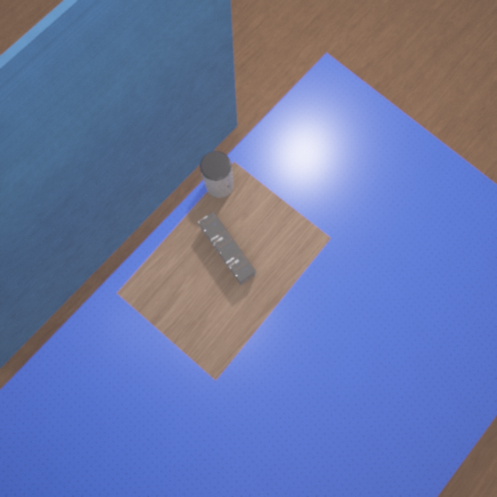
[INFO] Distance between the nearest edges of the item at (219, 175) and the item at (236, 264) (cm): 5.0
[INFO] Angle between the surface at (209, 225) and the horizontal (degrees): 0
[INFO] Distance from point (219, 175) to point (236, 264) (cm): 18.9
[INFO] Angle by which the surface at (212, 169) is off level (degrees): 0
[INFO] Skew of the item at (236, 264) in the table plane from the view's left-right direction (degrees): 55
